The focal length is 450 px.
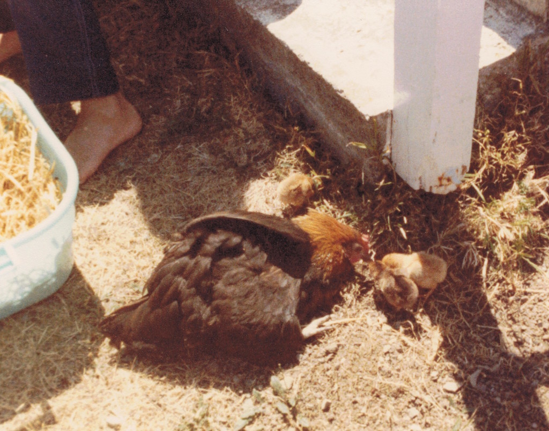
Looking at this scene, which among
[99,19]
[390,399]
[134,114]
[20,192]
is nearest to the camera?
[390,399]

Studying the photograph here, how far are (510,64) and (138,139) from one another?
2414 mm

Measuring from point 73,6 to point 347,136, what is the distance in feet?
5.87

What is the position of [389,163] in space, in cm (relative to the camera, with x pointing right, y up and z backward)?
(63, 28, -246)

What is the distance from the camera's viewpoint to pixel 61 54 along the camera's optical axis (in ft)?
9.05

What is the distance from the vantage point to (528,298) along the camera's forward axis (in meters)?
2.22

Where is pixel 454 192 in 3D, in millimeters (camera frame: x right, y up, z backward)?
(983, 127, -2469)

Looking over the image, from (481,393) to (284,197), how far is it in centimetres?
141

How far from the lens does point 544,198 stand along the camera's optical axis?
234 cm

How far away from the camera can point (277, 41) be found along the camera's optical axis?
2.79 meters

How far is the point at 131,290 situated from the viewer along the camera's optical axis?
2.65 meters

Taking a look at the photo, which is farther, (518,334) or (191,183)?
(191,183)

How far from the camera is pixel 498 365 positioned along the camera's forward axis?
82.4 inches

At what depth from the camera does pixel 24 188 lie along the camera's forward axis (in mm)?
2549

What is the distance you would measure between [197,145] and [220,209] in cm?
58

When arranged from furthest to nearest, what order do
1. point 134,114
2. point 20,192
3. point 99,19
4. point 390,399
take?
point 99,19 → point 134,114 → point 20,192 → point 390,399

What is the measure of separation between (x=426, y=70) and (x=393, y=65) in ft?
1.30

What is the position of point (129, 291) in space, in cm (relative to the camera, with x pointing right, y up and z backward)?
(-85, -44, -264)

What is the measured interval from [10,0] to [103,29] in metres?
1.27

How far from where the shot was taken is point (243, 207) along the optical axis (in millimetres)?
2867

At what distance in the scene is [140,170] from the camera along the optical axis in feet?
10.3

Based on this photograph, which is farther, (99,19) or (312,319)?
(99,19)

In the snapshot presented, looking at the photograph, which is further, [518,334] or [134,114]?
[134,114]
